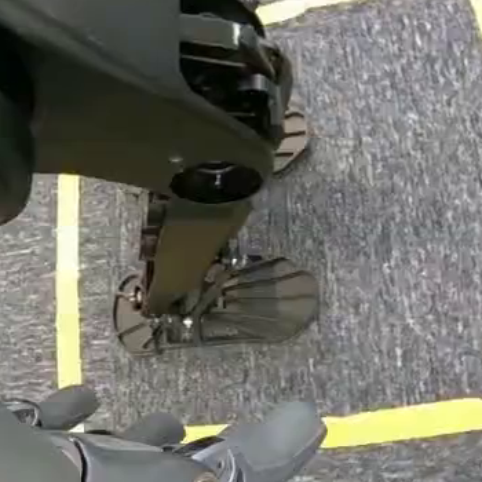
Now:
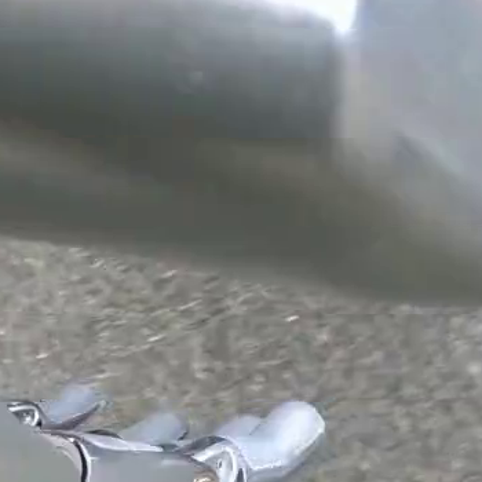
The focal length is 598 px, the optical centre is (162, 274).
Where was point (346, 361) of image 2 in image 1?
out of view
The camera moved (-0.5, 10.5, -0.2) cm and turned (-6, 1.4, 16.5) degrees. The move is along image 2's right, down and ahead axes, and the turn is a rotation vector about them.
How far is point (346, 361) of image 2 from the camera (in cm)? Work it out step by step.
Match in image 1: out of view, so can't triangulate
Estimated depth ~ 66.8 cm
